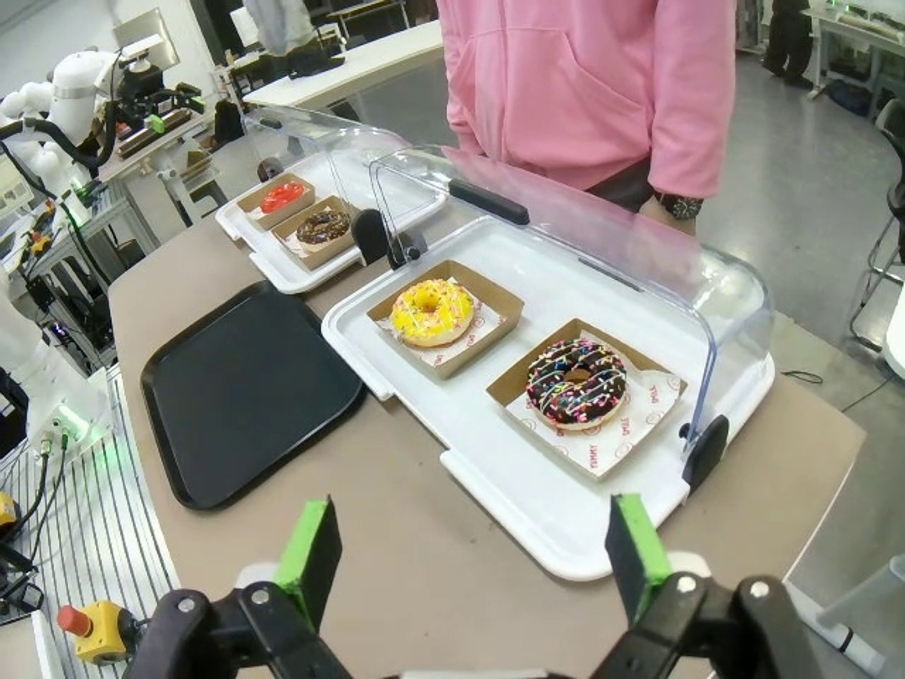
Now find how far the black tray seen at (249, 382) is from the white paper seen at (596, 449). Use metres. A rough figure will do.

Taking depth into account, the white paper seen at (596, 449) and the black tray seen at (249, 382) are 0.42 meters apart.

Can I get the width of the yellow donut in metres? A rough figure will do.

The real width of the yellow donut is roughly 0.09 meters.

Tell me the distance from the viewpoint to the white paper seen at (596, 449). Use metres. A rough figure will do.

The distance from the camera to the white paper seen at (596, 449) is 0.43 meters.

